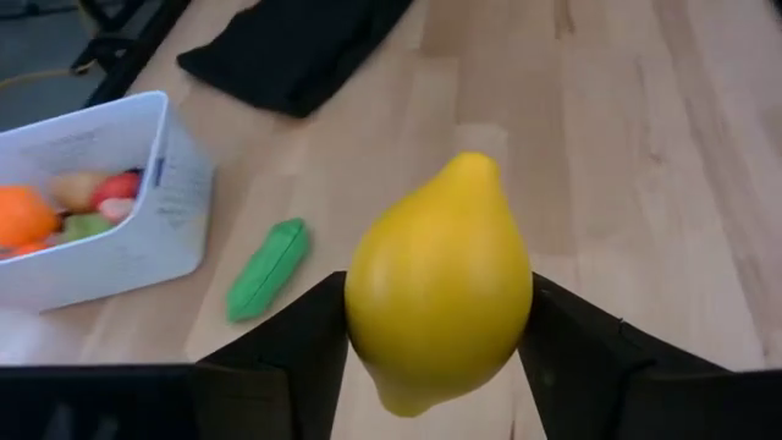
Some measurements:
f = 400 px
[request] narrower than 2cm, the yellow toy lemon?
[reply] no
[request] Of the red fruit near (117, 187) and the yellow toy lemon, which has the smaller depth? Tell me briefly.
[reply] Going with the yellow toy lemon.
[request] How much is the distance from the yellow toy lemon near (438, 286) to the red fruit near (117, 187)? Tell me briefly.
[reply] Estimated: 36.4cm.
